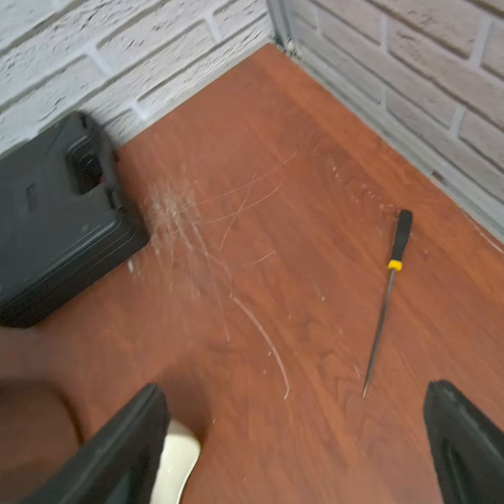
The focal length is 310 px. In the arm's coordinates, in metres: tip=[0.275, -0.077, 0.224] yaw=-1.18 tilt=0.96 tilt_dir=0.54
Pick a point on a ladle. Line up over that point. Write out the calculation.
Ladle: at (179, 456)
Going straight down, the gripper lands at: (352, 401)
Error right in the image ≈ -0.146 m
Error up in the image ≈ -0.039 m
Image right, in the arm's axes = (cos(yaw), sin(yaw)) = (cos(-1.18), sin(-1.18)) = (0.381, -0.925)
Image up, in the arm's axes = (-sin(yaw), cos(yaw)) = (0.925, 0.381)
Move = error right × image right + error up × image up = -0.146 × (0.381, -0.925) + (-0.039) × (0.925, 0.381) = (-0.092, 0.120) m
New position = tip + move = (0.275, -0.077) + (-0.092, 0.120) = (0.183, 0.043) m
Distance to move = √((-0.092)² + 0.120²) = 0.151 m
Lined up before the move (within 0.02 m)? 0.151 ≥ 0.02, so no
